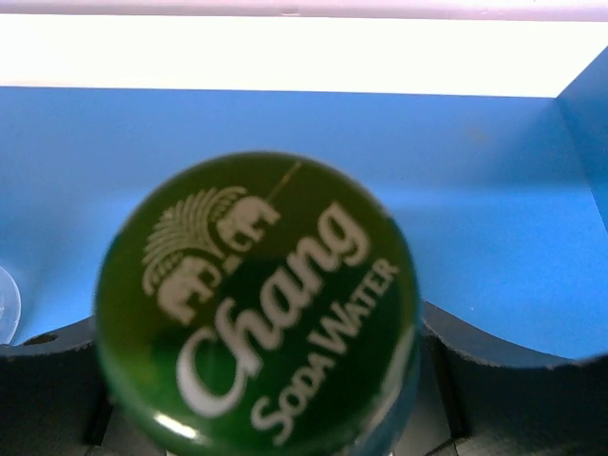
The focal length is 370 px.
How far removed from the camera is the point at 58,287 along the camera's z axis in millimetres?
187

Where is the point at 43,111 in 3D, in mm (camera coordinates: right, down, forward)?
(-160, -73, 226)

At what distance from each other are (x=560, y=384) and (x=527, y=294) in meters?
0.190

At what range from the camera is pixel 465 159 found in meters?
0.237

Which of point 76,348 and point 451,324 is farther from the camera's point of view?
point 451,324

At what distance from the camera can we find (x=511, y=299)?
0.204 meters

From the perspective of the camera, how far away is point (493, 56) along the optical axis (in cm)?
28.0

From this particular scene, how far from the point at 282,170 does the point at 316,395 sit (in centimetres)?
4.0

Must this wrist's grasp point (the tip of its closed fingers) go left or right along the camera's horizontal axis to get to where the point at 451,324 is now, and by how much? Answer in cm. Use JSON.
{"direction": "right", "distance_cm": 4.2}

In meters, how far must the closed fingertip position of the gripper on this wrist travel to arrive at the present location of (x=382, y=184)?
0.104

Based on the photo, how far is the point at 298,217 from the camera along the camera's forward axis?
67mm

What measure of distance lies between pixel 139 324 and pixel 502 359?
0.196 ft

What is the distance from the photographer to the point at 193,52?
0.852 ft

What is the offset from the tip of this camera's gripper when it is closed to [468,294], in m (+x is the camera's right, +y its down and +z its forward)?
(0.097, 0.018, 0.054)

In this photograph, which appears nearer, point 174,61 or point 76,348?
point 76,348

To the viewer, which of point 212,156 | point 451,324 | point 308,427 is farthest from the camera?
point 212,156

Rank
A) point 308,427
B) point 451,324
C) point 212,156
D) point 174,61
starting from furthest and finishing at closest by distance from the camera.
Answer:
point 174,61 > point 212,156 > point 451,324 > point 308,427

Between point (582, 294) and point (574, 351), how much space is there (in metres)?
0.034

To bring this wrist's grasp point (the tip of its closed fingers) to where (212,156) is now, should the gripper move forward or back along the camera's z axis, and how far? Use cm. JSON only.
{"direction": "forward", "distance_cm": 7.5}

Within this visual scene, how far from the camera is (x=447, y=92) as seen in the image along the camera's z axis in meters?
0.261

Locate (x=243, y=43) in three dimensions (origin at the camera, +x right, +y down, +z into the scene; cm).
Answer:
(-4.3, -13.5, 26.7)

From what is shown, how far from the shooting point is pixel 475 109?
0.833 feet

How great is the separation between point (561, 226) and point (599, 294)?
1.68 inches

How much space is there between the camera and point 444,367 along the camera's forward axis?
0.227ft

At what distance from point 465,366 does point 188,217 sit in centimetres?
5.3

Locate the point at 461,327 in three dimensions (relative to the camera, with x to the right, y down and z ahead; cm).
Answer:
(3.7, 2.3, 8.7)
